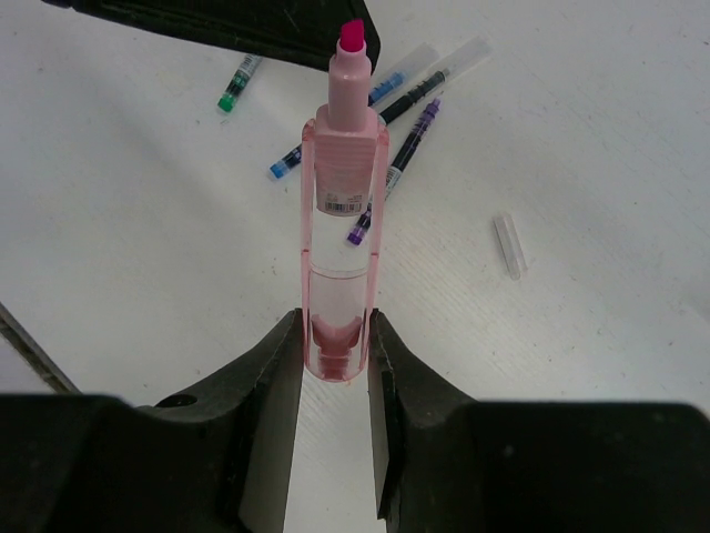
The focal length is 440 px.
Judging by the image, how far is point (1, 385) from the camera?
300mm

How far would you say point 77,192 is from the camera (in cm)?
30.8

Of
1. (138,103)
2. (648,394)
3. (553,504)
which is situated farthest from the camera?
(138,103)

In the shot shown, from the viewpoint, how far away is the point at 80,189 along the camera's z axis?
0.308 m

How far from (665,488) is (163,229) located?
1.047 feet

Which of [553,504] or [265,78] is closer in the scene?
[553,504]

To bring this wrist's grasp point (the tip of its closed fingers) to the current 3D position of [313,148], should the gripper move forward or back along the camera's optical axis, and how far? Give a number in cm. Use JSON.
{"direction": "back", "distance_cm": 2.0}

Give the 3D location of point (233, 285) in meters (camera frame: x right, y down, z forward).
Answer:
(-0.084, 0.009, 0.301)

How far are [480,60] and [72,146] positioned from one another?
299 millimetres

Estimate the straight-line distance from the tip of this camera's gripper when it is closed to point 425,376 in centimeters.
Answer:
6.3

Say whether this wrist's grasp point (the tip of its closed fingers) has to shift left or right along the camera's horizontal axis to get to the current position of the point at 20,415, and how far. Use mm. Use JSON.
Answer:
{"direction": "left", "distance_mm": 20}

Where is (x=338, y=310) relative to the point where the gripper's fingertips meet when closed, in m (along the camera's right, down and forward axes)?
(0.001, -0.005, -0.011)

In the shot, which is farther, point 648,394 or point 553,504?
point 648,394

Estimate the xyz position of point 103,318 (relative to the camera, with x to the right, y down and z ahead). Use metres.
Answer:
(-0.176, 0.032, 0.302)

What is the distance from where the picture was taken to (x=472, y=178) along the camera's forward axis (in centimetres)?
30.1

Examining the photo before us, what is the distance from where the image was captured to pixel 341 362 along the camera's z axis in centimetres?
14.1

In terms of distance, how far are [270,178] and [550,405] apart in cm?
29.1

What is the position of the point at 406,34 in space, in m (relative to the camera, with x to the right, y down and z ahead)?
(0.037, -0.170, 0.308)

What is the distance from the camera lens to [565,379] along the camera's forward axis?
0.955 ft

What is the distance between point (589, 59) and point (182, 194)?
0.994 feet

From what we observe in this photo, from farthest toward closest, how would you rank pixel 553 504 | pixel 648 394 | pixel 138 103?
pixel 138 103, pixel 648 394, pixel 553 504

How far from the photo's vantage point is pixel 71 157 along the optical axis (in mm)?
310

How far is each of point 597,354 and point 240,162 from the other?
279 millimetres

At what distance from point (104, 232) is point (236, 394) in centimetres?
28.1

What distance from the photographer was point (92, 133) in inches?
12.22

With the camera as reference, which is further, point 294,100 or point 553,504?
point 294,100

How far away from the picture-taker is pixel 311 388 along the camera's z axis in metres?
0.295
